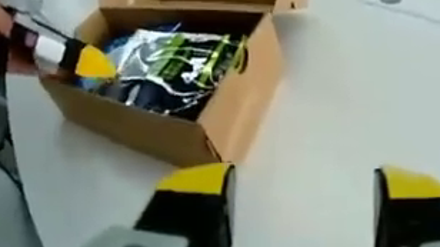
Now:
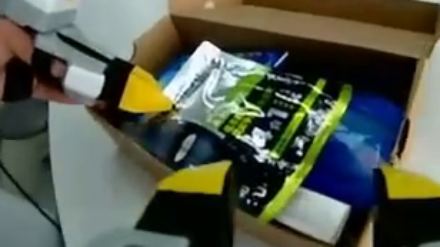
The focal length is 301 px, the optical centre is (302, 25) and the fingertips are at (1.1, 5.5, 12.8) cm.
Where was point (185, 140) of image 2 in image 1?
[131, 91]
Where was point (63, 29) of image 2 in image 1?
[33, 14]
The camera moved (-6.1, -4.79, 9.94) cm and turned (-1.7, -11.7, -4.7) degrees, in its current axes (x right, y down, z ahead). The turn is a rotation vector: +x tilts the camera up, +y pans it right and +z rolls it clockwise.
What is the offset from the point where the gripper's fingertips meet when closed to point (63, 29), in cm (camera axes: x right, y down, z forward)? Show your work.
In image 1: (33, 14)
Lens distortion: too large to triangulate
Depth ≈ 21.0 cm
Right of the camera ≈ -21.7 cm
Down from the camera ≈ 0.3 cm
Offset = (right, down, depth) − fingertips = (-21.7, 0.3, 21.0) − (1.1, 5.5, 12.8) = (-22.8, -5.2, 8.2) cm
Between the fingers? no
